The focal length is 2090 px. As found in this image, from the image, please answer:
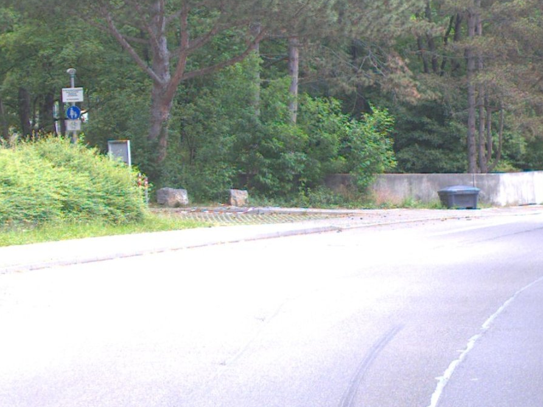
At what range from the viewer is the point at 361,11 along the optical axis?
55162 mm

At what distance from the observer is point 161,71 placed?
64671mm

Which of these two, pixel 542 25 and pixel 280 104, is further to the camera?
pixel 542 25

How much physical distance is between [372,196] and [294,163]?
2526 millimetres

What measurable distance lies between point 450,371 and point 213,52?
5128 cm

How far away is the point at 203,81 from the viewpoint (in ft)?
225

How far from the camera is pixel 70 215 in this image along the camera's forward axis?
132 ft

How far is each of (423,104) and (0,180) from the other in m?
30.9

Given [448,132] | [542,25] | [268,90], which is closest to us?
[268,90]

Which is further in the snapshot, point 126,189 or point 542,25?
point 542,25

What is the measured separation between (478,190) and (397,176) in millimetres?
2454

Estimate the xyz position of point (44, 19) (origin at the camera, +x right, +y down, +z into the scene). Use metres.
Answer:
(-6.14, -4.97, 56.61)

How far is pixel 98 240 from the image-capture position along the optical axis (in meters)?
37.1

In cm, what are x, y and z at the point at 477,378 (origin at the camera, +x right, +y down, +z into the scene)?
(150, 127, 1519)

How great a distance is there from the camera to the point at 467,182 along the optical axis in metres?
63.3

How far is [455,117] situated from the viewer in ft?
250

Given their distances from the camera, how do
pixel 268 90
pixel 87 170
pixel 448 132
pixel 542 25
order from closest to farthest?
pixel 87 170 < pixel 268 90 < pixel 542 25 < pixel 448 132

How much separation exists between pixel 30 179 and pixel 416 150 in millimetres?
37333

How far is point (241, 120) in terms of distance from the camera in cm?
5948

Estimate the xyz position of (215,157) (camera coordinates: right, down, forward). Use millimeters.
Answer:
(-1780, -1449, 65681)

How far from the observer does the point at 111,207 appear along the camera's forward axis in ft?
139

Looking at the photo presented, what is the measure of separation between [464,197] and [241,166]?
706 cm
